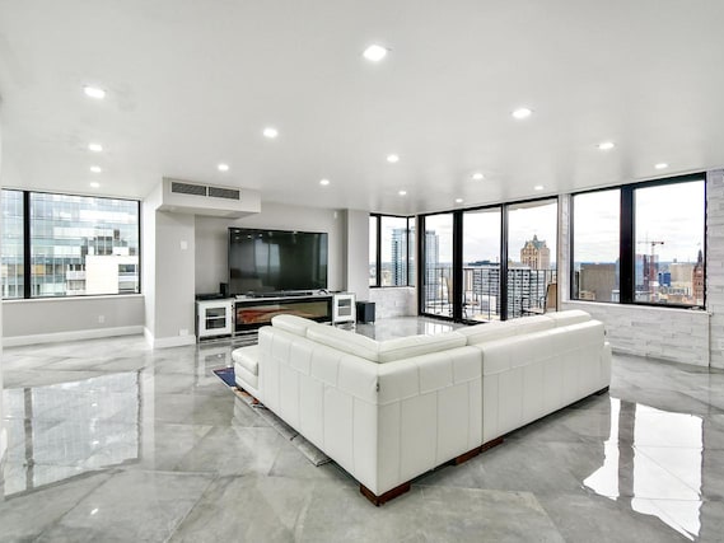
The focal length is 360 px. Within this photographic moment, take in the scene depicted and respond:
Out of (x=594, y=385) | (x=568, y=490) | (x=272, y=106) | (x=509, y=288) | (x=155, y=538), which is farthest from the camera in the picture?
(x=509, y=288)

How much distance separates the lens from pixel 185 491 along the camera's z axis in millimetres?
1978

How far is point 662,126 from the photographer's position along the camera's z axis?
3149 millimetres

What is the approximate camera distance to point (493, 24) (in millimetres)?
1776

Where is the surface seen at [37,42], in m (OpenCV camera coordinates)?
(-1.70, -1.20, 1.82)

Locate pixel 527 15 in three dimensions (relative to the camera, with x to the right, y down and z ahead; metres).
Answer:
(0.76, -1.18, 1.72)

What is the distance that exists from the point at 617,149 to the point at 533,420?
281cm

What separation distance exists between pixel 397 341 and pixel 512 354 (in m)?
0.92

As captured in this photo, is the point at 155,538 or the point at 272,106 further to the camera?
the point at 272,106

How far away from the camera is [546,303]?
641 centimetres

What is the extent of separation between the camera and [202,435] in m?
2.61

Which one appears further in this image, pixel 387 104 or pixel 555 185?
pixel 555 185

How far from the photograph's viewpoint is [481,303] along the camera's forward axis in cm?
752

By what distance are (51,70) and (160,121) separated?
81 centimetres

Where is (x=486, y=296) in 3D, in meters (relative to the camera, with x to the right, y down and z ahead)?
(2.48, 0.51, 7.39)

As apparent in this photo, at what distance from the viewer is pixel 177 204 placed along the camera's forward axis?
4822 millimetres

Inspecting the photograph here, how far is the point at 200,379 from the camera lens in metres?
3.87

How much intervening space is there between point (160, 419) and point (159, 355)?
2282 millimetres

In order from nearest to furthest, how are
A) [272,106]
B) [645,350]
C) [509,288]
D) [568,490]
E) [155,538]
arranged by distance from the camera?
[155,538]
[568,490]
[272,106]
[645,350]
[509,288]

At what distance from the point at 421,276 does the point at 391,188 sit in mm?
3414

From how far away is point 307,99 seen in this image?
2542mm

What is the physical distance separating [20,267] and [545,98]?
7373 millimetres

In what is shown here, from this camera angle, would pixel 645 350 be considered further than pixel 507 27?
Yes
